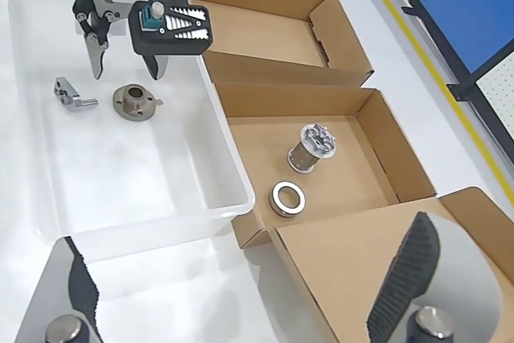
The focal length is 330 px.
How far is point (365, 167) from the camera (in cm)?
57.0
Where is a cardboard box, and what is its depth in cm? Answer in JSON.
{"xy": [365, 196], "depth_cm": 54.0}
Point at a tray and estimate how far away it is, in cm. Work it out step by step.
Position in the image: (115, 184)
Opposite edges: (25, 129), (220, 105)
Size in the image = sqrt((220 - 25)**2 + (129 - 105)**2) = 196 px
Actual size ~ 22.5 cm
Distance = focal length * actual size / size in the image = 330 * 22.5 / 196 = 37.9 cm
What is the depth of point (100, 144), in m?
0.397
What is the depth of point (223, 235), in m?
0.406
